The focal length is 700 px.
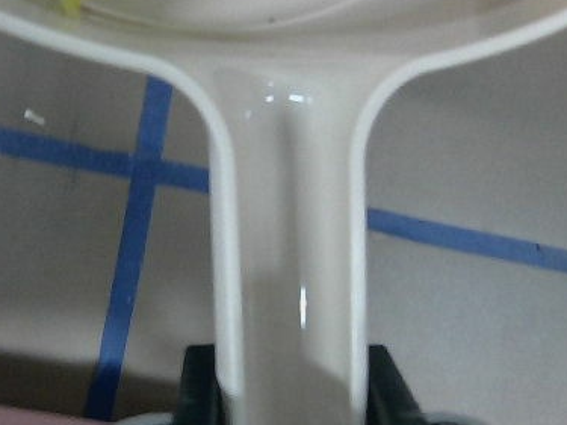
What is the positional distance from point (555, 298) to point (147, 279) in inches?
6.95

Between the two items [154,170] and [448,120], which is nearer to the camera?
[154,170]

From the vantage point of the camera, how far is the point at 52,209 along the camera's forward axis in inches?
10.65

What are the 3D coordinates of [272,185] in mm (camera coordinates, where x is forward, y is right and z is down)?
(143, -2, -6)

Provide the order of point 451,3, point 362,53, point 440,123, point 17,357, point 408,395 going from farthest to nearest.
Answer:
point 440,123, point 17,357, point 451,3, point 362,53, point 408,395

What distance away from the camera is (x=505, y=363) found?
308 mm

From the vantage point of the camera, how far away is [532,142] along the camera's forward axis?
1.023 feet

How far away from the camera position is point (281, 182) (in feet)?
0.47

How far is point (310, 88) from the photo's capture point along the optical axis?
0.475 ft

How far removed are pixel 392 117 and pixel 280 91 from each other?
16.2 cm

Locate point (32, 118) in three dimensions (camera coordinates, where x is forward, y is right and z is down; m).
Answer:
(0.270, -0.098, -0.037)

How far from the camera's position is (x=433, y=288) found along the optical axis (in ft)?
0.98

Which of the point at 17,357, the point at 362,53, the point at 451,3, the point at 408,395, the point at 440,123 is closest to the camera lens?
the point at 408,395

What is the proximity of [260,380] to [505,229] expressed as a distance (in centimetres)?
19.6

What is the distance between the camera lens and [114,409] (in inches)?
10.76

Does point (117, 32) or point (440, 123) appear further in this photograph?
point (440, 123)

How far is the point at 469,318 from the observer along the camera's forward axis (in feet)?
0.99

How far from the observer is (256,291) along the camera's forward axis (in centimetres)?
14.1

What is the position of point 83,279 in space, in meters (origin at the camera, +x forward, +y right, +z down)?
(0.273, -0.079, 0.026)

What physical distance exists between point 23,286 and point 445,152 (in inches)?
7.17

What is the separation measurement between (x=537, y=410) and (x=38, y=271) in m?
0.22
